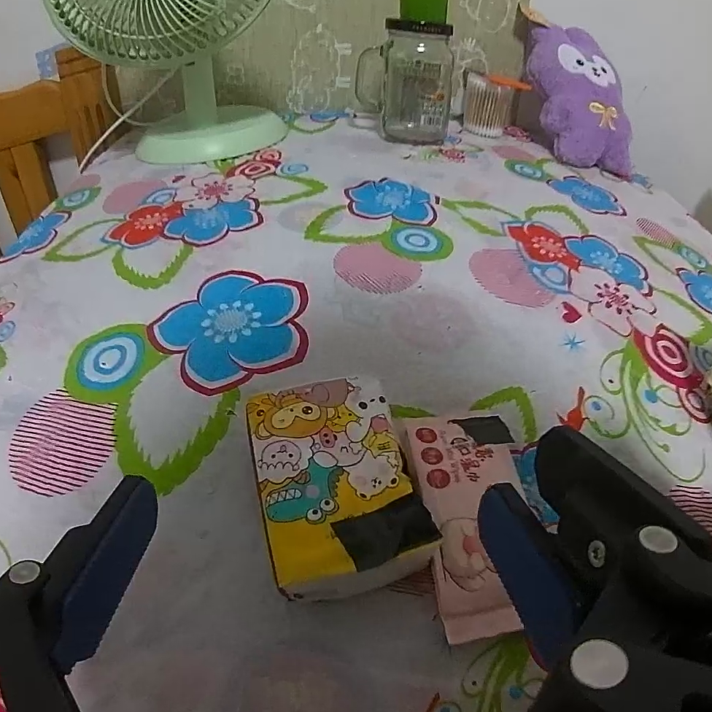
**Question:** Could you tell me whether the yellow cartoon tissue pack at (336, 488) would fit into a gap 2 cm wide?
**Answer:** No.

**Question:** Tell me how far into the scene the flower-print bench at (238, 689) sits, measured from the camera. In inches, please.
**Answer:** 4.4 in.

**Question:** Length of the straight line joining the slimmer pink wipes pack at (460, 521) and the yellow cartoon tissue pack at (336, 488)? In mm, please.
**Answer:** 46 mm.

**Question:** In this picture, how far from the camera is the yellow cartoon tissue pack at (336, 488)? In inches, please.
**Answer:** 5.4 in.

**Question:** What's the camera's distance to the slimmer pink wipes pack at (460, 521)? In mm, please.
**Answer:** 141 mm.

